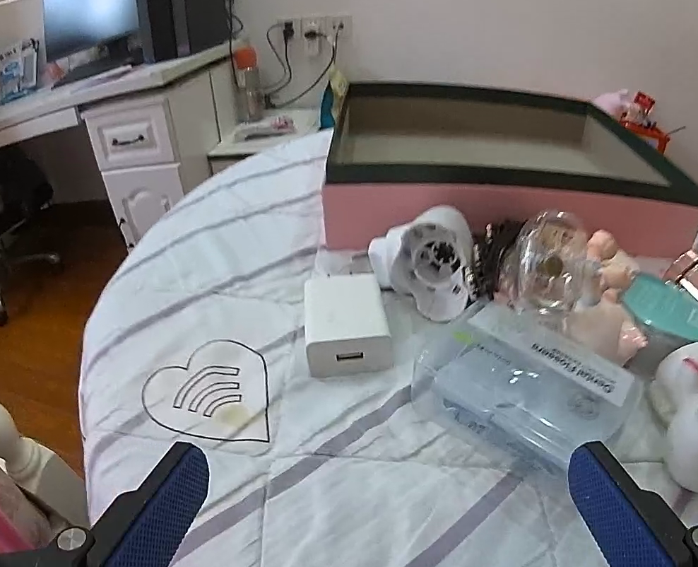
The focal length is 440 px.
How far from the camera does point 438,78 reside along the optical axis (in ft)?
4.342

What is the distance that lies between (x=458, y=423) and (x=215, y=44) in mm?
1413

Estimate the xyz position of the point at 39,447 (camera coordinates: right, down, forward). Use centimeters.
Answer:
(-41.7, 20.2, 44.0)

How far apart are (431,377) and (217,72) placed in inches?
51.55

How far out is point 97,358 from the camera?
0.708ft

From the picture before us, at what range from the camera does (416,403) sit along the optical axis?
0.601ft

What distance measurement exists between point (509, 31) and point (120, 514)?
1.511 m

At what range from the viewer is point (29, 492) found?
15.70 inches

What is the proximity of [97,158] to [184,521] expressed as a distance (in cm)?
129.0

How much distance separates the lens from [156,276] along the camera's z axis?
0.265 meters

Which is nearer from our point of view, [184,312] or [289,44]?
[184,312]

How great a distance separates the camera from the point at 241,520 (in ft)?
0.468

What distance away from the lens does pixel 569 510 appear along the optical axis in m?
0.136

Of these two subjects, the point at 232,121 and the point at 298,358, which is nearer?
the point at 298,358

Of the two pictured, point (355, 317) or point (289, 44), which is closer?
point (355, 317)

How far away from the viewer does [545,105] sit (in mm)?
426

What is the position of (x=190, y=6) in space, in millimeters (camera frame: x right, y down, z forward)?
(-472, -807, 1019)

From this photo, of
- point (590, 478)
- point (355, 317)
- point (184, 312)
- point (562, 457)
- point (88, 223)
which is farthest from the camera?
point (88, 223)

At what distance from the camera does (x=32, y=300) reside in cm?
142.3

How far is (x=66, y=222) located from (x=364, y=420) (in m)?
2.288

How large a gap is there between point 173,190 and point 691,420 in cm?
123.0

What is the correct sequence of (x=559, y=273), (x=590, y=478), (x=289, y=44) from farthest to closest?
1. (x=289, y=44)
2. (x=559, y=273)
3. (x=590, y=478)

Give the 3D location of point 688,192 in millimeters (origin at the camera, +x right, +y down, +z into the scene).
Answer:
(241, -72, 238)
